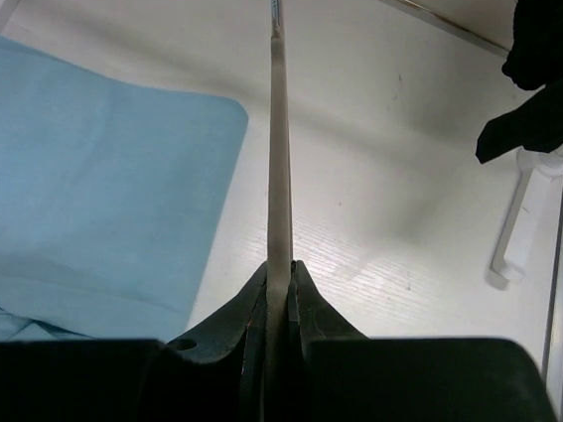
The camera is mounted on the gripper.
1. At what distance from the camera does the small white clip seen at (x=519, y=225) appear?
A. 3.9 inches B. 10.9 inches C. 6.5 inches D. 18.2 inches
D.
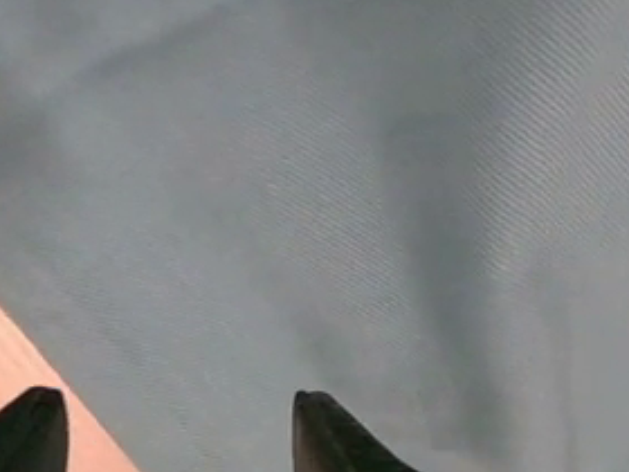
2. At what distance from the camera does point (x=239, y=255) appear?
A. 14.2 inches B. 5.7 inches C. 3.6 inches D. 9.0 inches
D.
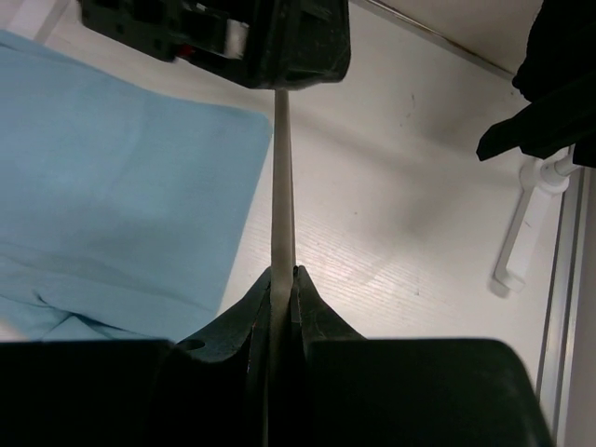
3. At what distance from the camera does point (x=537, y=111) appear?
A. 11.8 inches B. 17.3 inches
A.
